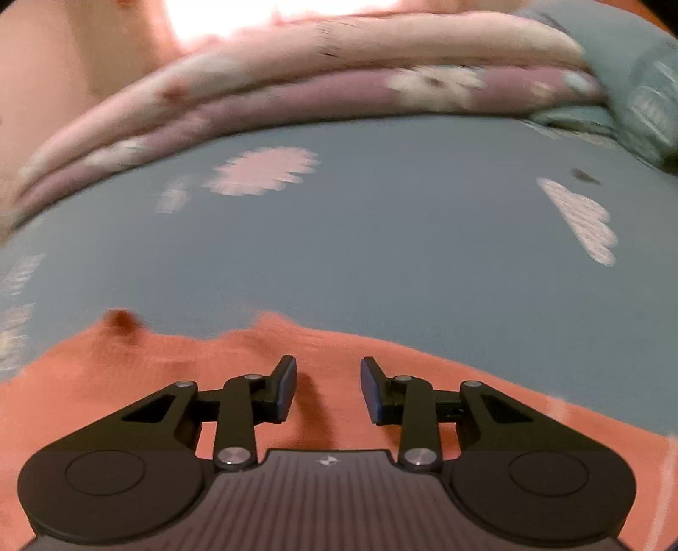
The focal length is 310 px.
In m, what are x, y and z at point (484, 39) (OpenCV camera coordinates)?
(0.272, -0.431, 0.365)

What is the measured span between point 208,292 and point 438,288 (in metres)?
0.177

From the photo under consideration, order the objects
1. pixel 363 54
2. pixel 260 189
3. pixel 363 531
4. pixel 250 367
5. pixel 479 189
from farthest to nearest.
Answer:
pixel 363 54, pixel 260 189, pixel 479 189, pixel 250 367, pixel 363 531

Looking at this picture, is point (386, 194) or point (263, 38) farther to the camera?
point (263, 38)

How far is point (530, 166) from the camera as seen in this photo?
0.303 metres

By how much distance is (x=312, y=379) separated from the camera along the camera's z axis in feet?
0.548

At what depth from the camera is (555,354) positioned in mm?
153

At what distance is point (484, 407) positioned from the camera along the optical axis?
0.237 ft

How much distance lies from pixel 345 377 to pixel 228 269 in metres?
0.151

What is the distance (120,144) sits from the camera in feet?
1.867

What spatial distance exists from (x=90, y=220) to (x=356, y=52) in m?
0.553

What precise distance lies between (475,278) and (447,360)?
7.1 centimetres

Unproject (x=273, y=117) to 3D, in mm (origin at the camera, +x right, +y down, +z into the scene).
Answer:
(-98, -311, 508)

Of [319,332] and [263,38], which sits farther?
[263,38]

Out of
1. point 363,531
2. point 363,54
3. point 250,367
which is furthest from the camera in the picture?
point 363,54

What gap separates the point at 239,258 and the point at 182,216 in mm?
143

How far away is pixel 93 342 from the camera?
0.677 feet

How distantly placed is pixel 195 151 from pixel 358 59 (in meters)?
0.349

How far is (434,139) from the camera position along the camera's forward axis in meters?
0.385

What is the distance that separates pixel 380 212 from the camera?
28.0 cm

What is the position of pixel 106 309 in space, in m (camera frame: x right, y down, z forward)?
(-0.222, 0.020, 0.262)

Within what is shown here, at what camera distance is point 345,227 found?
27.4 cm

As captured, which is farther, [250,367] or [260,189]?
[260,189]
